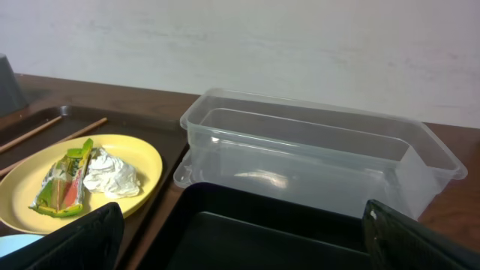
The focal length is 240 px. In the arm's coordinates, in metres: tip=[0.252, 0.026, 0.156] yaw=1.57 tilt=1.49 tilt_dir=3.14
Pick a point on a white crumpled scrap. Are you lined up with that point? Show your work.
White crumpled scrap: pixel (109, 176)
Where the gripper would land if lowered straight down: below the image
Gap right in the image ≈ -0.148 m
Gap up in the image ≈ 0.162 m
Image right, in the arm's axes = (cos(yaw), sin(yaw)) = (cos(1.57), sin(1.57)) = (0.001, 1.000)
Image up, in the arm's axes = (-sin(yaw), cos(yaw)) = (-1.000, 0.001)
Move = gap right × image right + gap up × image up = -0.148 × (0.001, 1.000) + 0.162 × (-1.000, 0.001) = (-0.162, -0.148) m
Target = tip + move = (0.252, 0.026) + (-0.162, -0.148) = (0.090, -0.122) m
Length of the move = √((-0.162)² + (-0.148)²) = 0.219 m
Lined up (within 0.02 m)? 0.219 ≥ 0.02, so no
